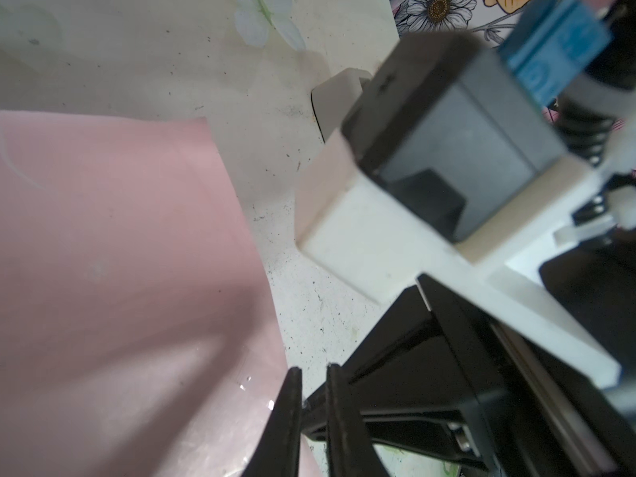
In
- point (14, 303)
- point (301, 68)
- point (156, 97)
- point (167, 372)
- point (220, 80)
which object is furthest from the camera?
point (301, 68)

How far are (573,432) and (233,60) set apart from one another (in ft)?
0.89

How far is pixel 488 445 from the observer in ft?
0.32

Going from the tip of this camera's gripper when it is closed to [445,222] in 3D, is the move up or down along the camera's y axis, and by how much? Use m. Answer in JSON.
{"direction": "up", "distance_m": 0.051}

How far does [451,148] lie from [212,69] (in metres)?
0.22

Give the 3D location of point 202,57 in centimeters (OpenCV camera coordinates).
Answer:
(-8.7, -12.7, 19.7)

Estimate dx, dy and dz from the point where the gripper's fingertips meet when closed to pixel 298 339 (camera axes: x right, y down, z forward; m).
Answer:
(-0.015, 0.031, 0.131)

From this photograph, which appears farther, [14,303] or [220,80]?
[220,80]

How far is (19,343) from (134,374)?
0.03 meters

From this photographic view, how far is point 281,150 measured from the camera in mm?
241

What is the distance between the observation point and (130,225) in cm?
8.6

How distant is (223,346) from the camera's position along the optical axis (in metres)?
0.10

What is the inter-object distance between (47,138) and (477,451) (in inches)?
6.69

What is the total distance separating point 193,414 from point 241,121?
0.627 ft

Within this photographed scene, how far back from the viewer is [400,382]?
3.84 inches

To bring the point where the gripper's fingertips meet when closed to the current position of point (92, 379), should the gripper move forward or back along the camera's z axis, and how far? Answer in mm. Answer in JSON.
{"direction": "back", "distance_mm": 23}

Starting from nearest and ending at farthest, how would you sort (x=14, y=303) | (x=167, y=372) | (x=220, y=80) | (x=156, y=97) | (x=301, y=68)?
(x=14, y=303), (x=167, y=372), (x=156, y=97), (x=220, y=80), (x=301, y=68)

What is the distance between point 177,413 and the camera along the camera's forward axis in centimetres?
8.7

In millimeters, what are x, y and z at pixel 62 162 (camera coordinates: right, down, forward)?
(-75, -21, 77)

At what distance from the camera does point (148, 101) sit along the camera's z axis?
16.7 cm

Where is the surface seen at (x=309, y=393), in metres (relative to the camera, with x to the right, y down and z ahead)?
(-0.008, 0.120, 0.227)

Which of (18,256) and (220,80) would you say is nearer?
(18,256)

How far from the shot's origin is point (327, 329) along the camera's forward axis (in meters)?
0.25

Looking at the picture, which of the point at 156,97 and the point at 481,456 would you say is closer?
the point at 481,456

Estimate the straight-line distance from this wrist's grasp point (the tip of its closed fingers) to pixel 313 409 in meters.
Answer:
0.04

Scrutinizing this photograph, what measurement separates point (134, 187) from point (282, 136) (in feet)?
0.57

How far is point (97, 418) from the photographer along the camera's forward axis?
0.07 metres
